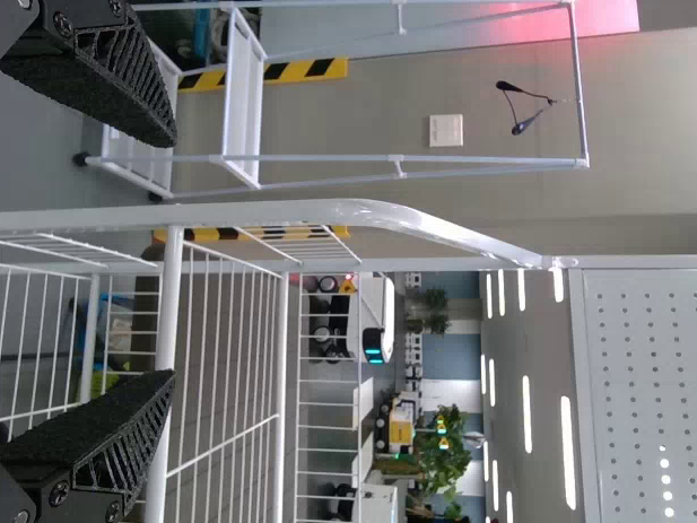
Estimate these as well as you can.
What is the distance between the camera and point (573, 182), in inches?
Roughly 58.5 in.
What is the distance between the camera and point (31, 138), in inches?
Roughly 48.8 in.
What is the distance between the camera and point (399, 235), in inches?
Roughly 67.3 in.
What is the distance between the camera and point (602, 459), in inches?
Roughly 18.6 in.
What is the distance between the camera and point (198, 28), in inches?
Roughly 74.5 in.
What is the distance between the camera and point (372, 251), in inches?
Roughly 78.7 in.
